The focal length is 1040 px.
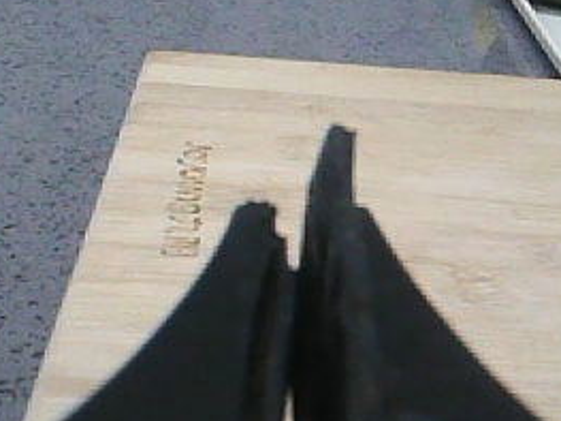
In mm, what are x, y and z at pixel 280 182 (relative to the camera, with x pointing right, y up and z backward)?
(0, 9, -326)

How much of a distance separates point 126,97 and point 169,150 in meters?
0.085

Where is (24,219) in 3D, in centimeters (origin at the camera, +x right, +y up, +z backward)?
(-7.8, -0.2, -32.8)

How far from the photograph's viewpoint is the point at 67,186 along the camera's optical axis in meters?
0.347

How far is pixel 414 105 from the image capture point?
0.387 m

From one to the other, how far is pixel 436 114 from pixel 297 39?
5.06 inches

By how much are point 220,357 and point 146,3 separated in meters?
0.455

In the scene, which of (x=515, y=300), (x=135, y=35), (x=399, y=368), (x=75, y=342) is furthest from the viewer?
(x=135, y=35)

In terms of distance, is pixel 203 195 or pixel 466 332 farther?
pixel 203 195

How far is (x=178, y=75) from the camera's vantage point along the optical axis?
0.394 metres

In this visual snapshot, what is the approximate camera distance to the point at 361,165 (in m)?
0.342

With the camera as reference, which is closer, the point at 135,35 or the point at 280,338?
the point at 280,338

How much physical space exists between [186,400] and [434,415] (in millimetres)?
18

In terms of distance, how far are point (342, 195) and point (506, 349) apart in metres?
0.149

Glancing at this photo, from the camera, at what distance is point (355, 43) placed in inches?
19.40

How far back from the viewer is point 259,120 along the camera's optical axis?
14.33 inches

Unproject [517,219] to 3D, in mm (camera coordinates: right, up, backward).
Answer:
(71, -3, -318)

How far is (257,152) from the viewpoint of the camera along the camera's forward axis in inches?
13.48

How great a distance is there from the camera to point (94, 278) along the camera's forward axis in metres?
0.272

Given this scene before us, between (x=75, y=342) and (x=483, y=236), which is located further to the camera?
(x=483, y=236)

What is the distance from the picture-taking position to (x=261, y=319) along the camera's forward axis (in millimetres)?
98

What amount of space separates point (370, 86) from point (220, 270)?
30.2 centimetres

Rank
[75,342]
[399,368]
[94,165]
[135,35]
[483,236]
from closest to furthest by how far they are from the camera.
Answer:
[399,368]
[75,342]
[483,236]
[94,165]
[135,35]
